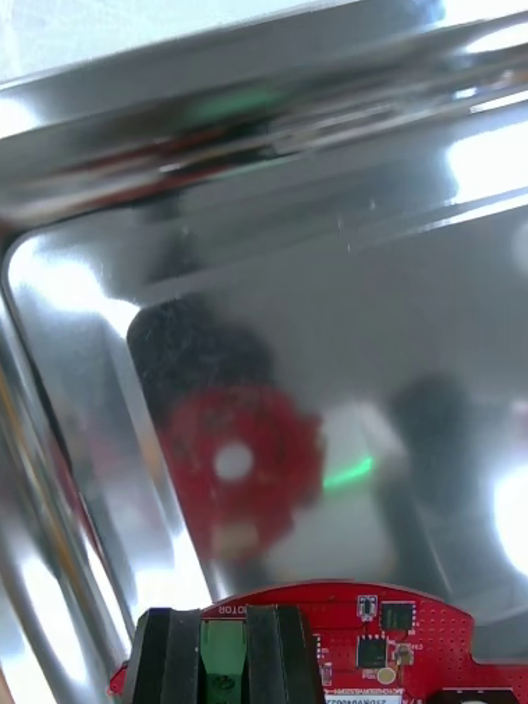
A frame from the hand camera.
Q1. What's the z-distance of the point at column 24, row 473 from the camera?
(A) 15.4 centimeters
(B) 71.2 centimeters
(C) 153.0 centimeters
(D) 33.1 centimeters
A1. A

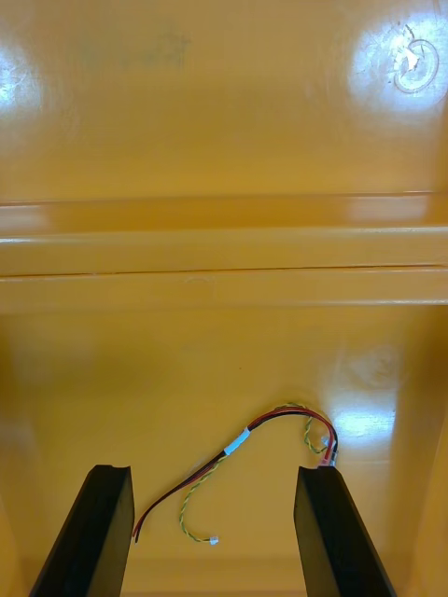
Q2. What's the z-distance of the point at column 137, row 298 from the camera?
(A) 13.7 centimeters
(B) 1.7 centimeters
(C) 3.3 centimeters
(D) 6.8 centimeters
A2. A

